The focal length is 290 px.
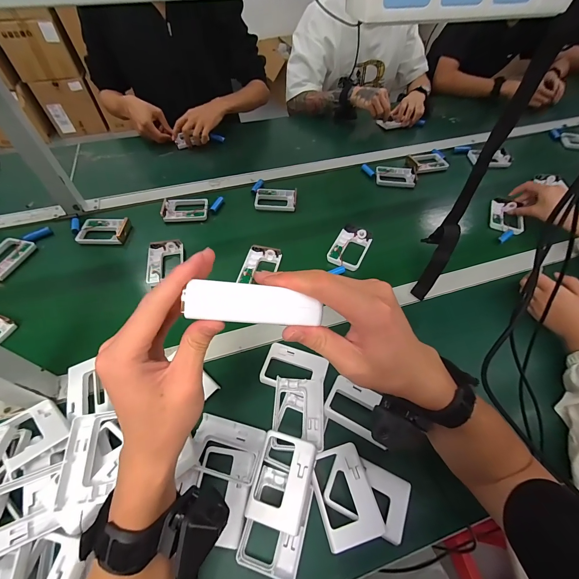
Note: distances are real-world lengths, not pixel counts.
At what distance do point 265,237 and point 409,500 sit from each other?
536mm

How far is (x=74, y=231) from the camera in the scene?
62.1 centimetres

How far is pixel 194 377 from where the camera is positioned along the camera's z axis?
194 millimetres

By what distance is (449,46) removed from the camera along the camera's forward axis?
3.738ft

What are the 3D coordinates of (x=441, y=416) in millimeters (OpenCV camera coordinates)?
(130, 108, 243)

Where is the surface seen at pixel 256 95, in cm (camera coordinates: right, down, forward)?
(-11.3, -66.2, 97.4)

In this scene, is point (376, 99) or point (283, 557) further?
point (376, 99)

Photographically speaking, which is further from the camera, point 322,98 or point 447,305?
point 322,98

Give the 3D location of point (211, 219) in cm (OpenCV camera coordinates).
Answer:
(-18.3, -16.2, 66.6)

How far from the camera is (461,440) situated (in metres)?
0.270

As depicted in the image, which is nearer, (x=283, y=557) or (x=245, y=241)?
(x=283, y=557)

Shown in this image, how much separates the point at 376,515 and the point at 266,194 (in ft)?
2.098

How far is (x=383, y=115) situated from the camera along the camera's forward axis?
34.94 inches

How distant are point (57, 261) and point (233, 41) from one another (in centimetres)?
83.6

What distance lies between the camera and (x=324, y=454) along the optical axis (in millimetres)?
359

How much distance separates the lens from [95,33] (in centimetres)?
83.5

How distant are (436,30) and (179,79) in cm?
120.1

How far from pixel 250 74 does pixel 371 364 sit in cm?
111.8

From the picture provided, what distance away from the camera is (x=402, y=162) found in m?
0.830

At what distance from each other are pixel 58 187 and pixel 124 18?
1.892 ft

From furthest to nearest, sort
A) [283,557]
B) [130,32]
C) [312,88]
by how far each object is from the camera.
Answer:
[312,88] → [130,32] → [283,557]

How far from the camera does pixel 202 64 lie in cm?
86.8

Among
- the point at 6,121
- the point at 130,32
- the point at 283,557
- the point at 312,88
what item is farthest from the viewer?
the point at 312,88
